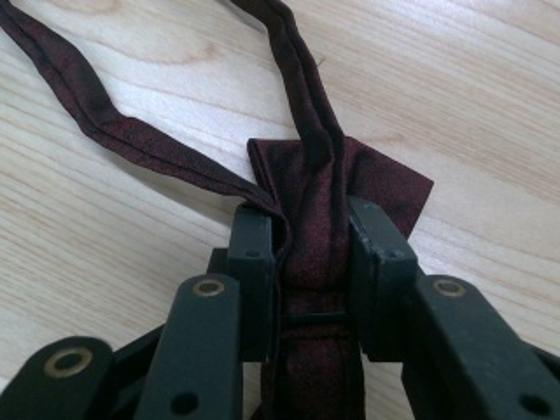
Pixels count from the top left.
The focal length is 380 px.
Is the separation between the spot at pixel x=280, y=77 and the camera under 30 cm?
yep
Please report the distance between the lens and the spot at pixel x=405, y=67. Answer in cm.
about 12.5 cm
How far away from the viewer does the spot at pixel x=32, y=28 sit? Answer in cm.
about 11.1 cm
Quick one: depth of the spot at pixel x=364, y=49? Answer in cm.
about 12.4 cm
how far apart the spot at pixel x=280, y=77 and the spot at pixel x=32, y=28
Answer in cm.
about 7.5 cm
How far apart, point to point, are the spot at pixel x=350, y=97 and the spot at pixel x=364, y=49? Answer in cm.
about 1.7 cm
